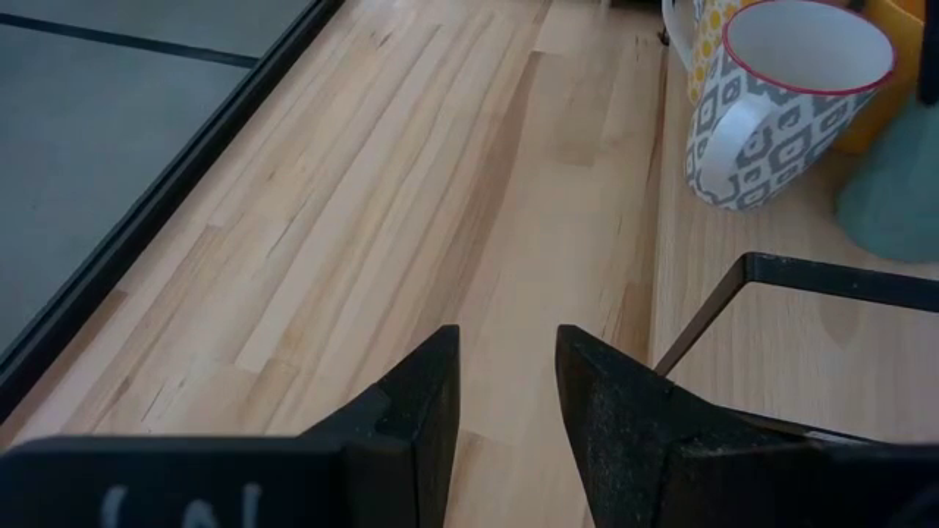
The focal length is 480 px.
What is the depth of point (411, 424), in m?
0.06
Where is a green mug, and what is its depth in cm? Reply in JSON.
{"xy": [888, 200], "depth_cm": 27.7}
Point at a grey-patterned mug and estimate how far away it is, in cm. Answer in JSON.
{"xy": [803, 57], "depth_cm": 26.2}
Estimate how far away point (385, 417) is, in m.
0.06
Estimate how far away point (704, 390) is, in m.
0.26
